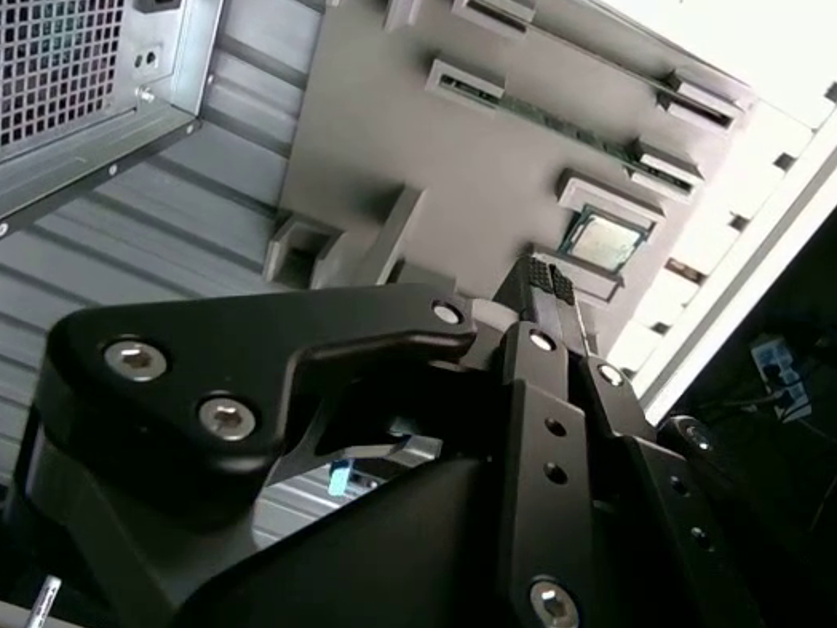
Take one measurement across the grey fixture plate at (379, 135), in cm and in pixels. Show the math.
Actual size ≈ 15.9 cm
Edges: (442, 273), (569, 0)
Size in the image = √((569 − 442)² + (273 − 0)²) = 301 px
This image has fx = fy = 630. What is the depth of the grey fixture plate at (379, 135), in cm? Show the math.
Depth = focal length × actual size / size in the image = 630 × 15.9 / 301 = 33.3 cm
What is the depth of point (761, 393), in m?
1.407
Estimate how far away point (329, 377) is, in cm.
9.3
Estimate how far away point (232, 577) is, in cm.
6.0
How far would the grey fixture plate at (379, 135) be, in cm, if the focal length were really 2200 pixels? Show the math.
Depth = focal length × actual size / size in the image = 2200 × 15.9 / 301 = 116.2 cm
